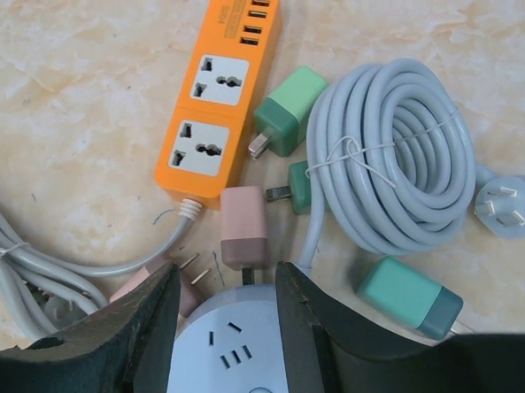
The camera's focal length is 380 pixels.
> The white power strip at pixel [227, 373] closer than 16 centimeters to the fingertips? Return JSON.
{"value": true}
> Relative to where the hand is now, is the plug at pixel [282, 112] left or right? Return JSON.
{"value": "right"}
